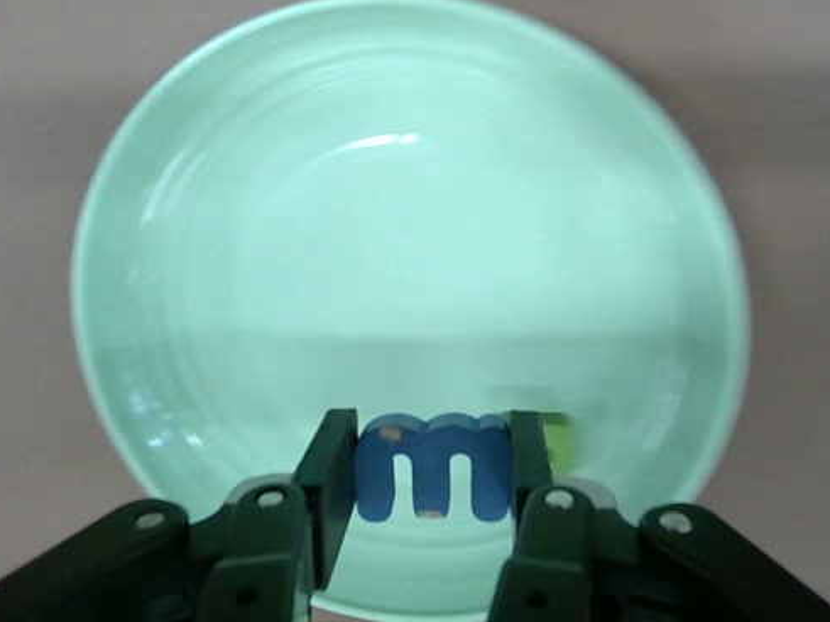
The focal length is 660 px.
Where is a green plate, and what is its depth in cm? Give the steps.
Position in the image: (389, 200)
Endpoints: (75, 253), (739, 256)
Size in pixels = √((739 − 75)² + (256 − 253)²) = 664 px
True size ≈ 19.2 cm
Depth = focal length × true size / size in pixels = 660 × 19.2 / 664 = 19.1 cm
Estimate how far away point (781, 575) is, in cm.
9.6
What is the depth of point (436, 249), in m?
0.208
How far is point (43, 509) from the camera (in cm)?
25.8
